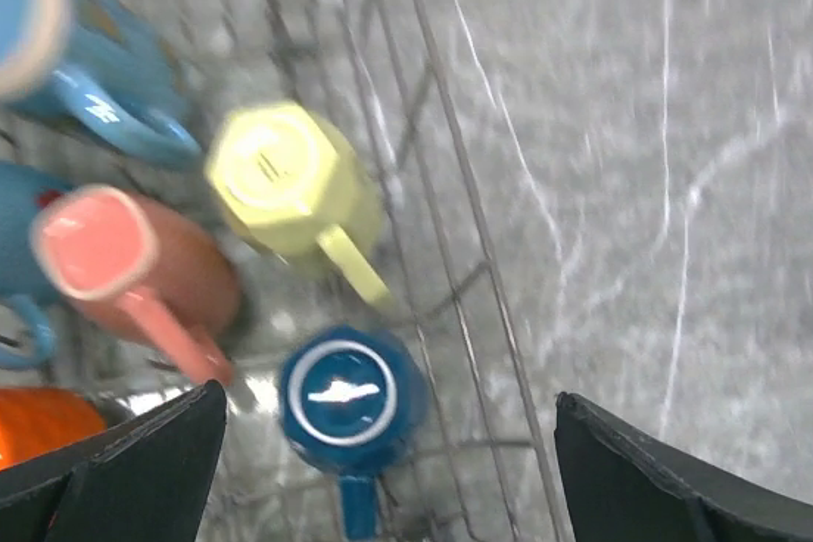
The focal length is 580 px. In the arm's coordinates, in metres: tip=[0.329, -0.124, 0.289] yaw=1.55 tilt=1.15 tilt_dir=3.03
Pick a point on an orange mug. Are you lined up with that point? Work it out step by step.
Orange mug: pixel (9, 427)
Going straight down, the gripper lands at: (349, 437)
Gap right in the picture: about -0.155 m
Gap up in the picture: about 0.003 m
Picture right, in the arm's axes = (cos(yaw), sin(yaw)) = (cos(1.55), sin(1.55)) = (0.021, 1.000)
Picture up, in the arm's axes = (-sin(yaw), cos(yaw)) = (-1.000, 0.021)
Move = gap right * picture right + gap up * picture up = -0.155 * (0.021, 1.000) + 0.003 * (-1.000, 0.021) = (-0.006, -0.155) m
Target = tip + move = (0.329, -0.124) + (-0.006, -0.155) = (0.323, -0.279) m
Distance to move = sqrt((-0.006)^2 + (-0.155)^2) = 0.155 m
Lined up (within 0.02 m)? 0.155 >= 0.02, so no
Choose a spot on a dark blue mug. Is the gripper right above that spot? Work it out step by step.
Dark blue mug: pixel (349, 392)
Going straight down, the gripper lands at: (349, 437)
Gap right in the picture: about -0.001 m
Gap up in the picture: about 0.020 m
Picture right, in the arm's axes = (cos(yaw), sin(yaw)) = (cos(1.55), sin(1.55)) = (0.021, 1.000)
Picture up, in the arm's axes = (-sin(yaw), cos(yaw)) = (-1.000, 0.021)
Move = gap right * picture right + gap up * picture up = -0.001 * (0.021, 1.000) + 0.020 * (-1.000, 0.021) = (-0.020, -0.001) m
Target = tip + move = (0.329, -0.124) + (-0.020, -0.001) = (0.309, -0.125) m
Distance to move = sqrt((-0.020)^2 + (-0.001)^2) = 0.02002 m
Lined up (within 0.02 m)? 0.02002 >= 0.02, so no
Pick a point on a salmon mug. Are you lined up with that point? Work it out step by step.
Salmon mug: pixel (120, 264)
Going straight down, the gripper lands at: (349, 437)
Gap right in the picture: about -0.109 m
Gap up in the picture: about 0.076 m
Picture right, in the arm's axes = (cos(yaw), sin(yaw)) = (cos(1.55), sin(1.55)) = (0.021, 1.000)
Picture up, in the arm's axes = (-sin(yaw), cos(yaw)) = (-1.000, 0.021)
Move = gap right * picture right + gap up * picture up = -0.109 * (0.021, 1.000) + 0.076 * (-1.000, 0.021) = (-0.078, -0.107) m
Target = tip + move = (0.329, -0.124) + (-0.078, -0.107) = (0.251, -0.231) m
Distance to move = sqrt((-0.078)^2 + (-0.107)^2) = 0.132 m
Lined up (within 0.02 m)? 0.132 >= 0.02, so no
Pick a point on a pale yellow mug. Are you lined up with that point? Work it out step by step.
Pale yellow mug: pixel (290, 183)
Going straight down, the gripper lands at: (349, 437)
Gap right in the picture: about -0.033 m
Gap up in the picture: about 0.119 m
Picture right, in the arm's axes = (cos(yaw), sin(yaw)) = (cos(1.55), sin(1.55)) = (0.021, 1.000)
Picture up, in the arm's axes = (-sin(yaw), cos(yaw)) = (-1.000, 0.021)
Move = gap right * picture right + gap up * picture up = -0.033 * (0.021, 1.000) + 0.119 * (-1.000, 0.021) = (-0.120, -0.031) m
Target = tip + move = (0.329, -0.124) + (-0.120, -0.031) = (0.209, -0.155) m
Distance to move = sqrt((-0.120)^2 + (-0.031)^2) = 0.124 m
Lined up (within 0.02 m)? 0.124 >= 0.02, so no
